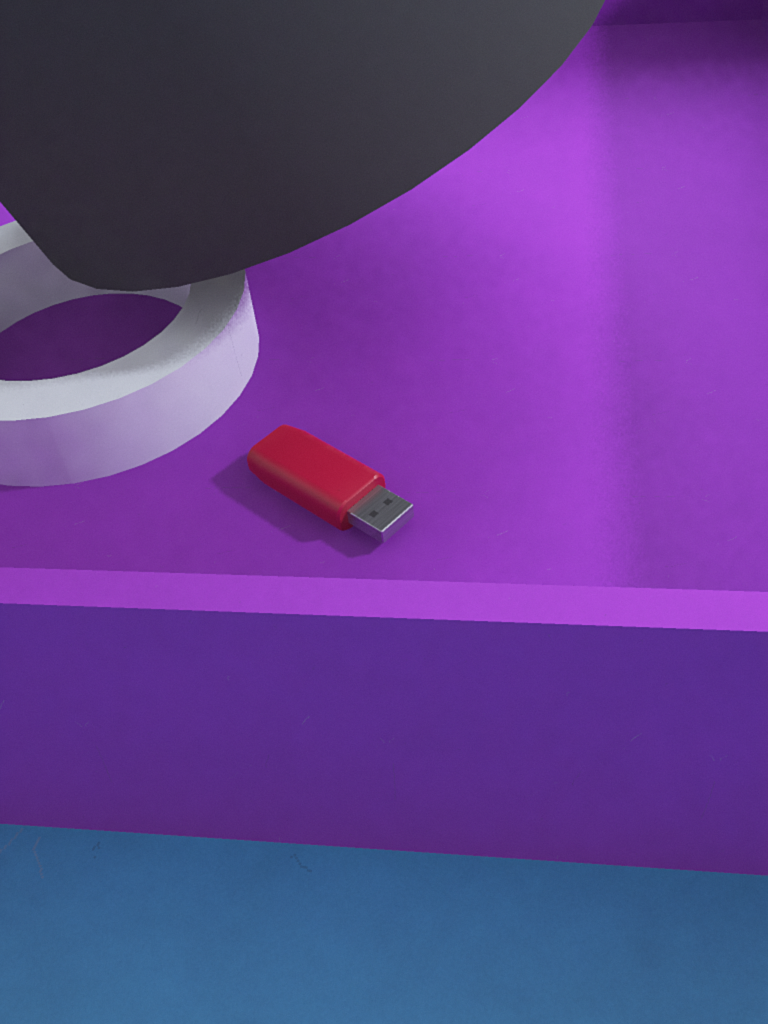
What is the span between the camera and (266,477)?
0.284 meters

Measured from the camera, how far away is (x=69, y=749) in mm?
203

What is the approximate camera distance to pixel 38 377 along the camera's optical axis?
1.091 feet

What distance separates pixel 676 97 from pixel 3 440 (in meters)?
0.294

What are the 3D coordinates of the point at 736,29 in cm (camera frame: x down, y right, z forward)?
(-20.7, 15.1, 46.3)

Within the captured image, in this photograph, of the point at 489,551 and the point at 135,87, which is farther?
the point at 489,551

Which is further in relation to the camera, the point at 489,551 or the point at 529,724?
the point at 489,551

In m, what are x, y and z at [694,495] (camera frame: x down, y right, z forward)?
(-0.004, 0.079, 0.274)

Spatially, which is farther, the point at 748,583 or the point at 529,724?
the point at 748,583

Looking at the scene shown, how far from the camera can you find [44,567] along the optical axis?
0.276 metres

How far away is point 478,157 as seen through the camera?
1.328ft

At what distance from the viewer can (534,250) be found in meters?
0.358

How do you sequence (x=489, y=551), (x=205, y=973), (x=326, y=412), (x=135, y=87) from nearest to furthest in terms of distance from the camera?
1. (x=205, y=973)
2. (x=135, y=87)
3. (x=489, y=551)
4. (x=326, y=412)

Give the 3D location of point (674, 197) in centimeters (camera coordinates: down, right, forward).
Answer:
(-10.9, 10.0, 37.3)

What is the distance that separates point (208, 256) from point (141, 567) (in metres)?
0.080

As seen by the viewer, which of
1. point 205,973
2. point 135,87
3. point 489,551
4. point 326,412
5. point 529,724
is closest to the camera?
point 529,724

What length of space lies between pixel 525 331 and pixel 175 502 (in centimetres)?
11.8

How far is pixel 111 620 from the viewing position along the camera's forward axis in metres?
0.172

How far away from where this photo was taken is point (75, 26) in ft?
0.741

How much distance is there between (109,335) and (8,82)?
111 mm

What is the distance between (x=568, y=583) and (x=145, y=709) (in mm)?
111

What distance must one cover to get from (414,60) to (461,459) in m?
0.101

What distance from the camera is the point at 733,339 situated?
1.038 feet
